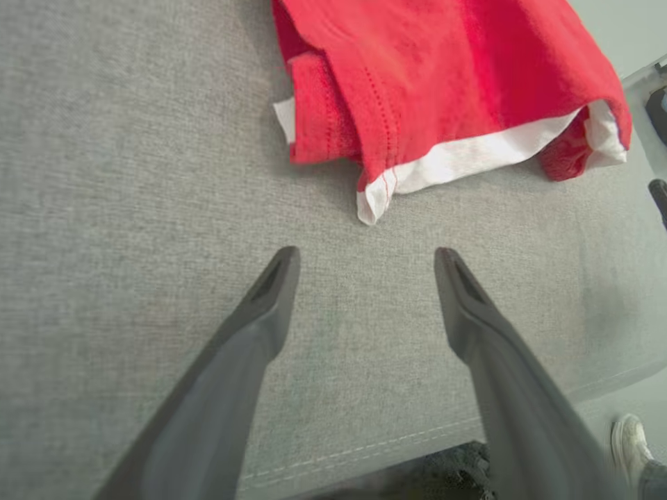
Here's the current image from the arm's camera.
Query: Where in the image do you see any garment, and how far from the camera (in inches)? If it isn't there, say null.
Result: (440,82), 6 in
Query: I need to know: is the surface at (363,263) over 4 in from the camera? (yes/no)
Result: yes
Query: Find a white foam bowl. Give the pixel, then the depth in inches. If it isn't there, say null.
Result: null
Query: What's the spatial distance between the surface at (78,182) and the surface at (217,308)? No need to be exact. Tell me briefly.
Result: Somewhere around 2 in.
